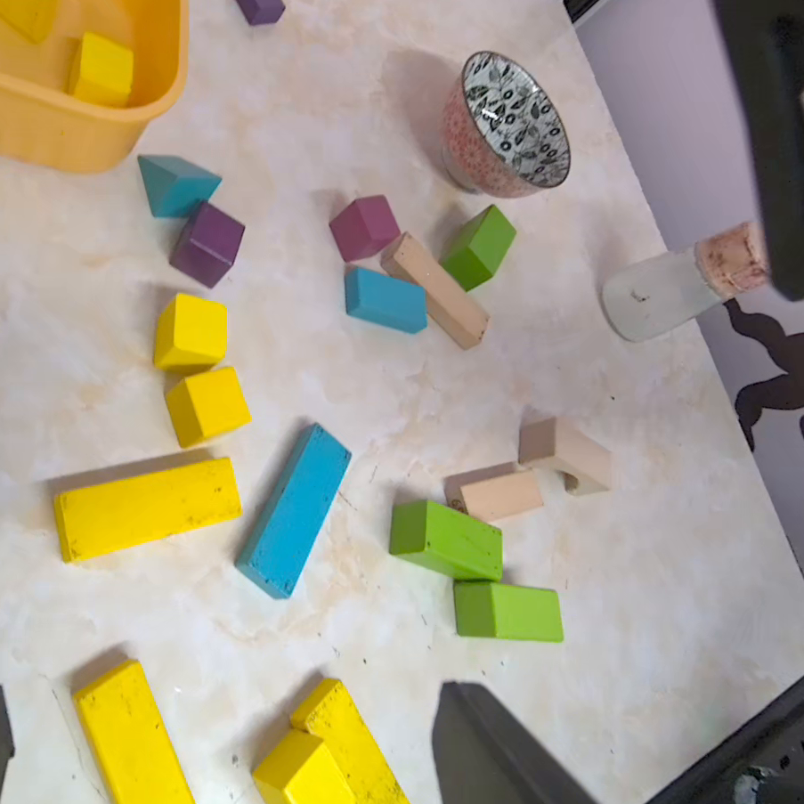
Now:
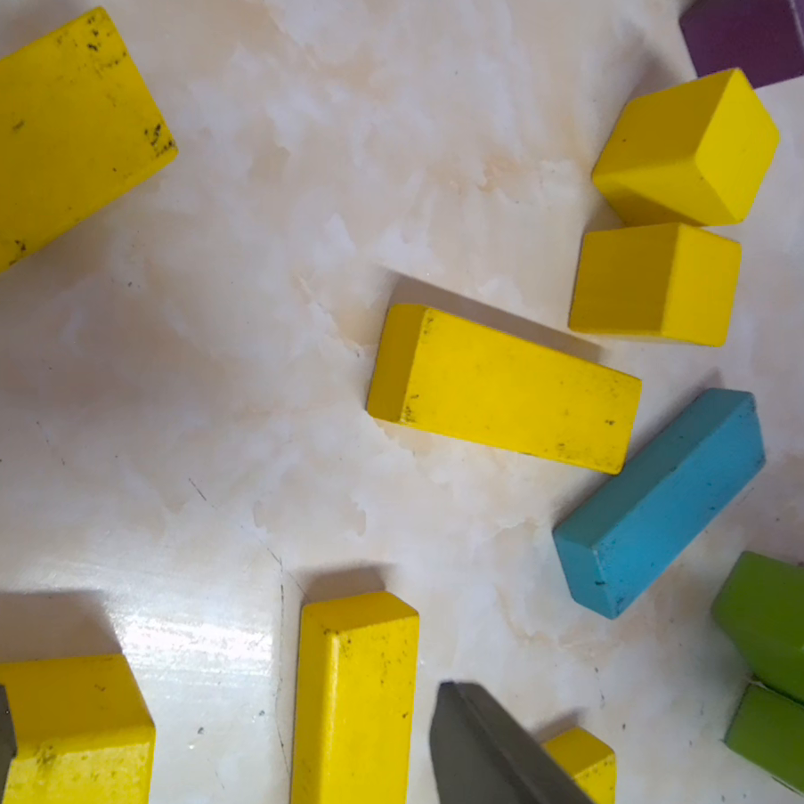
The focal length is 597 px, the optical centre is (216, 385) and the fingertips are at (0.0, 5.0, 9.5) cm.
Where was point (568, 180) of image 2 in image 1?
[139, 375]
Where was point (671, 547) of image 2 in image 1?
[309, 535]
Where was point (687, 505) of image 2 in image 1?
[306, 506]
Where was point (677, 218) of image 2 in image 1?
[200, 367]
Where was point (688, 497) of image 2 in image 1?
[304, 501]
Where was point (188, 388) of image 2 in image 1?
out of view
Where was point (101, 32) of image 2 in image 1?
out of view
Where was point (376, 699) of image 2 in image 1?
[130, 725]
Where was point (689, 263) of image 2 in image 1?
[201, 393]
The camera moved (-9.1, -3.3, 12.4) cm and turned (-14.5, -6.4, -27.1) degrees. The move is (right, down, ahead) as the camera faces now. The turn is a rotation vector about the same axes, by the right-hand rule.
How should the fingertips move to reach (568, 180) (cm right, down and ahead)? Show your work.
In image 1: (139, 375)
Lens distortion: small
Corrected for the turn = (139, 375) rotated by (14.5, 6.4, 27.1) degrees = (252, 206)
Disparity in x = 252 − 568 = -316 px
Pixels from centre = 252 − 216 = 36 px
Depth = (focal length × move right − pixels from centre × move ahead) ÷ disparity = (597 × (-9.1) − 36 × 12.4) ÷ (-316) = (-5432.7 − 446.4) ÷ (-316) = -5879.1 ÷ (-316) = 18.6 cm
Right of the camera ≈ 11.0 cm
Down from the camera ≈ -6.0 cm
From the fingertips = (right, down, depth) − fingertips = (11.0, -6.0, 18.6) − (0.0, 5.0, 9.5) = (11.0, -11.0, 9.1) cm
Between the fingers? no
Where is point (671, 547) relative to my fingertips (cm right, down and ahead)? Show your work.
In image 1: (309, 535)
Lens distortion: small
Corrected for the turn = (309, 535) rotated by (14.5, 6.4, 27.1) degrees = (329, 428)
Disparity in x = 329 − 671 = -342 px
Pixels from centre = 329 − 216 = 113 px
Depth = (focal length × move right − pixels from centre × move ahead) ÷ disparity = (597 × (-9.1) − 113 × 12.4) ÷ (-342) = (-5432.7 − 1401.2) ÷ (-342) = -6833.9 ÷ (-342) = 20.0 cm
Right of the camera ≈ 15.3 cm
Down from the camera ≈ 5.1 cm
From the fingertips = (right, down, depth) − fingertips = (15.3, 5.1, 20.0) − (0.0, 5.0, 9.5) = (15.3, 0.1, 10.5) cm
Between the fingers? no
